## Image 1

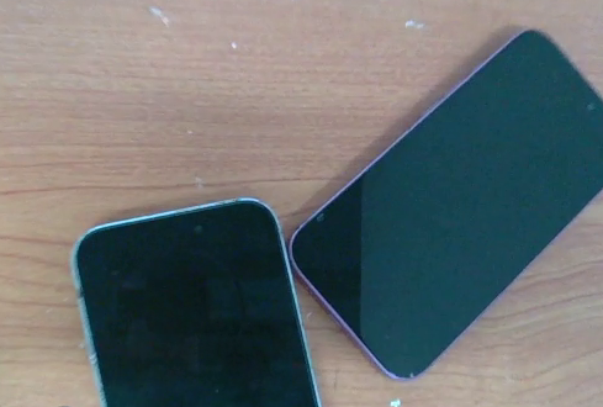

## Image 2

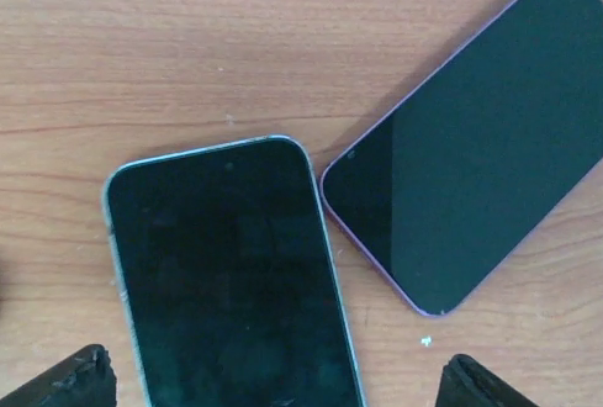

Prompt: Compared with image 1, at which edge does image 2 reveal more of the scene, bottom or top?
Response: bottom

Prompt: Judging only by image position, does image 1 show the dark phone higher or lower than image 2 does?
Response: lower

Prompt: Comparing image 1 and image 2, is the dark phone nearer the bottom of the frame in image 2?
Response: no

